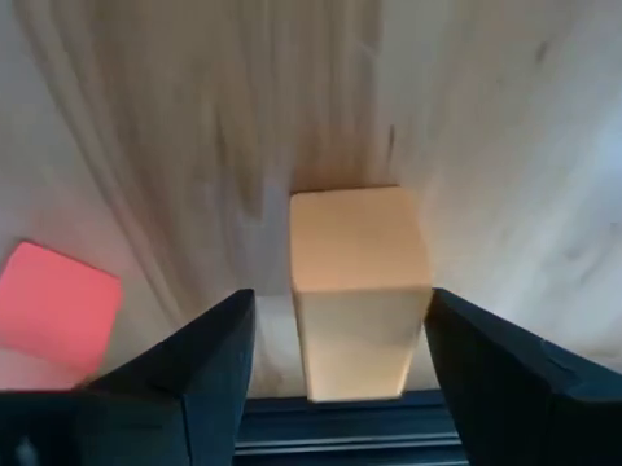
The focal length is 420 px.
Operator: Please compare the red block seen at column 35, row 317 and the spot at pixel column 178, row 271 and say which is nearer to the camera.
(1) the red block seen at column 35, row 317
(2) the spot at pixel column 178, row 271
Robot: (1) the red block seen at column 35, row 317
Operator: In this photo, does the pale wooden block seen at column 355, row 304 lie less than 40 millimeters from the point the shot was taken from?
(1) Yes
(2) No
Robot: (2) No
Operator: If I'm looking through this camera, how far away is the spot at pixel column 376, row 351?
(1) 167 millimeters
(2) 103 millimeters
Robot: (2) 103 millimeters
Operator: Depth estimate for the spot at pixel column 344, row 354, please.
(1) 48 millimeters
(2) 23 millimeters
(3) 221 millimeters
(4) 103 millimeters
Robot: (4) 103 millimeters
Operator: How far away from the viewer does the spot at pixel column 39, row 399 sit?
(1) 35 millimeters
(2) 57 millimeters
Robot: (1) 35 millimeters
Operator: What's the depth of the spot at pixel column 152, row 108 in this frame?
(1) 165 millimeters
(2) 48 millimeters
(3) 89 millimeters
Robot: (3) 89 millimeters
